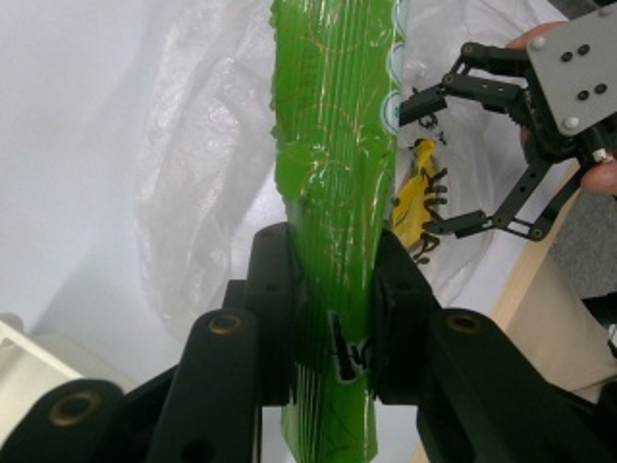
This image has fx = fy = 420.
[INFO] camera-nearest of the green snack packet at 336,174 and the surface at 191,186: The green snack packet at 336,174
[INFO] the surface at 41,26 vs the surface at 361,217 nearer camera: The surface at 361,217
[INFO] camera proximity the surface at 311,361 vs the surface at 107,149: The surface at 311,361
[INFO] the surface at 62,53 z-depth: 28.6 cm
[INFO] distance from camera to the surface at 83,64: 29.0 cm
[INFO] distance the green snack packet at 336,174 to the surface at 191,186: 23.9 cm
